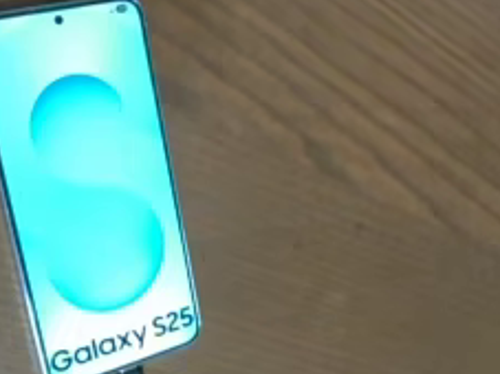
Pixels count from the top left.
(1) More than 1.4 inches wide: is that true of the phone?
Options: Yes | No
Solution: Yes
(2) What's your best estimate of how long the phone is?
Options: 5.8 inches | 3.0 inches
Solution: 5.8 inches
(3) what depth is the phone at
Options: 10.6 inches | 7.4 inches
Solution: 10.6 inches
